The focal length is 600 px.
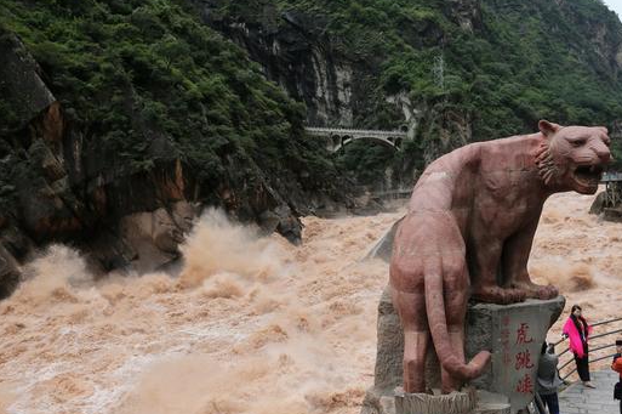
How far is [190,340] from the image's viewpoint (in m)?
14.2

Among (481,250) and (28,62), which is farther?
(28,62)

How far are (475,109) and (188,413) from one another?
53305 mm

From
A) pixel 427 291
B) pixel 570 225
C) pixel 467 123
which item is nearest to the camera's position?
pixel 427 291

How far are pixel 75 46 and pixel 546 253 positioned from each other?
19.5 meters

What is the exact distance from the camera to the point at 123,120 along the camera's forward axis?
22.5 metres

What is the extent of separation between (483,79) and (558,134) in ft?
213

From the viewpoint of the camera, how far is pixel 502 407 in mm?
5449

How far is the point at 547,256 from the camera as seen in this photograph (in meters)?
21.5

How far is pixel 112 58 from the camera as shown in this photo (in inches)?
941

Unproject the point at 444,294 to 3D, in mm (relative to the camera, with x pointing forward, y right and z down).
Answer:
(5376, 1197, 784)

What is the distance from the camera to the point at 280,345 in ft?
44.4

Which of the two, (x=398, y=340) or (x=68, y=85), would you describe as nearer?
(x=398, y=340)

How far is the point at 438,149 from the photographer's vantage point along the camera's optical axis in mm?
55279

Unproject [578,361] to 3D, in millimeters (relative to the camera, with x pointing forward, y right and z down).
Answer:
(7972, 3572, 2054)

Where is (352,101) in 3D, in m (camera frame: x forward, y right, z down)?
(64.93, 4.43, -11.33)

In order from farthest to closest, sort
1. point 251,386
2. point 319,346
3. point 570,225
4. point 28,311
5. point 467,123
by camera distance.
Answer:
1. point 467,123
2. point 570,225
3. point 28,311
4. point 319,346
5. point 251,386

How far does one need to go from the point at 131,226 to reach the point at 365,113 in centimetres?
4526

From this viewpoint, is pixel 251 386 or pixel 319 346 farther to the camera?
pixel 319 346

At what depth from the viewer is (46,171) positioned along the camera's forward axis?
19.4 m

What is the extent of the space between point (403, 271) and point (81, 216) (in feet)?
56.8

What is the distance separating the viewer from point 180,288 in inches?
763

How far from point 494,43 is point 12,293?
74867mm
